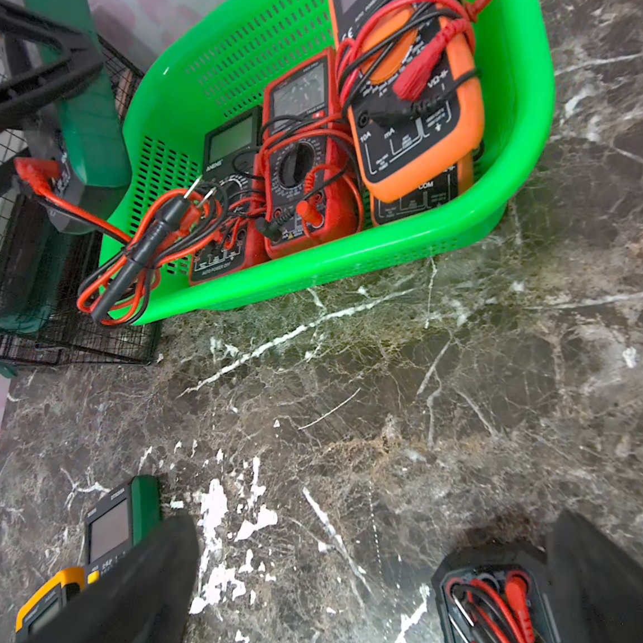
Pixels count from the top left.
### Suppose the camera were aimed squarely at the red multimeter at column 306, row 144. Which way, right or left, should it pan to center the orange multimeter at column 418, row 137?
Right.

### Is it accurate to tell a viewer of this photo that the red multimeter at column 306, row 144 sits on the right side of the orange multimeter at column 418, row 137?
No.

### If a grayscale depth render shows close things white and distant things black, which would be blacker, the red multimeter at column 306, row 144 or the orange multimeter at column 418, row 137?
The red multimeter.

